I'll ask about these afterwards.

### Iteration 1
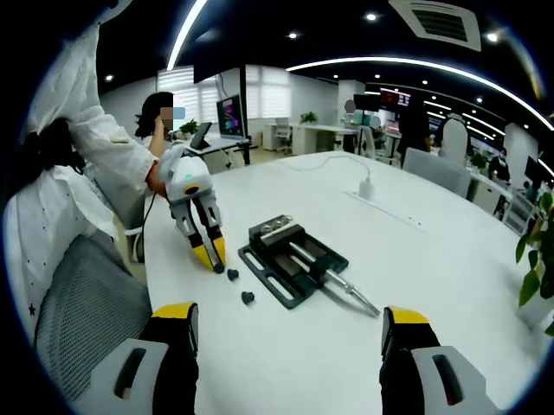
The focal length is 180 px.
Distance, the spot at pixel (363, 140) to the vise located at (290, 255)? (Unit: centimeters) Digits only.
417.9
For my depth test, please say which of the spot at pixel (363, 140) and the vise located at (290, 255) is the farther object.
spot at pixel (363, 140)
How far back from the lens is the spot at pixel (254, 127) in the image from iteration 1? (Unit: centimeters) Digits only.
446.5

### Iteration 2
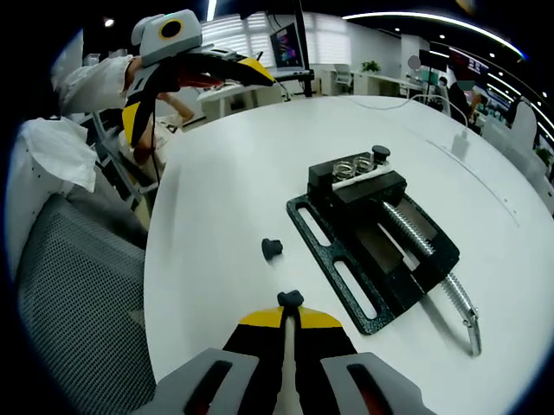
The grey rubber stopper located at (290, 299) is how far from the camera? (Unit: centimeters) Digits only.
12.5
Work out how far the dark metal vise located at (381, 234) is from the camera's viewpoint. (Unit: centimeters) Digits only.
13.4
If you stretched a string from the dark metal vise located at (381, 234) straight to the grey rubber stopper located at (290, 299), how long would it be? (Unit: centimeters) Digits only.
8.7
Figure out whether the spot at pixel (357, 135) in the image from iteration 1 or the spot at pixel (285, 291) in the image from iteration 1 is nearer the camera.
spot at pixel (285, 291) in the image from iteration 1
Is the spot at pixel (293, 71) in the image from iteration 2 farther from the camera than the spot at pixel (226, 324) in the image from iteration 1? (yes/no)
Yes.

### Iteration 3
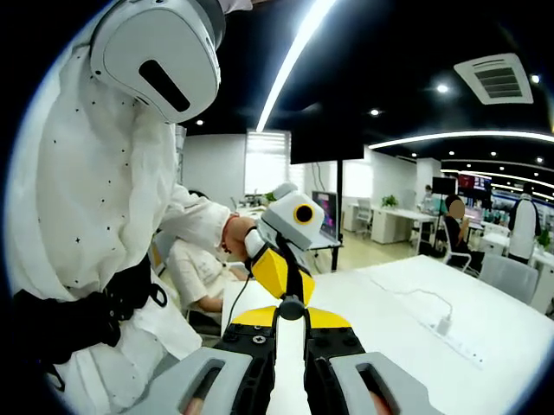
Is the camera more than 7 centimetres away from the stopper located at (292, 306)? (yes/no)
Yes.
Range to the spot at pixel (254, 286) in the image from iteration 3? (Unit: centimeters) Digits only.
65.1
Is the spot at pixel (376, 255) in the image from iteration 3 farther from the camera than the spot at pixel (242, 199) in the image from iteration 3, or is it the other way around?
spot at pixel (242, 199) in the image from iteration 3
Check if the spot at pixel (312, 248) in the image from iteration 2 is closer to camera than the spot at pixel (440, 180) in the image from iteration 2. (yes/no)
Yes.
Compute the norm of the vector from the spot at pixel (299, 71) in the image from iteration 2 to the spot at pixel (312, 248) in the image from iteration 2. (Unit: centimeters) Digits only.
76.0
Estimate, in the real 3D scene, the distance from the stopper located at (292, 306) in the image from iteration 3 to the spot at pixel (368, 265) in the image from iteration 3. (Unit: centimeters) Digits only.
296.8
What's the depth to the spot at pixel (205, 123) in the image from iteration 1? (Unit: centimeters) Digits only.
82.4
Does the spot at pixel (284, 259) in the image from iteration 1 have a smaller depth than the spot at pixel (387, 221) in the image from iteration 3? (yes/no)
Yes.
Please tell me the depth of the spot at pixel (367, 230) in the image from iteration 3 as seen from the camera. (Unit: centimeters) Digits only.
430.3
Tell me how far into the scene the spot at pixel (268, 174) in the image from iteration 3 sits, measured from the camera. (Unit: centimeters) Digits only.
450.9
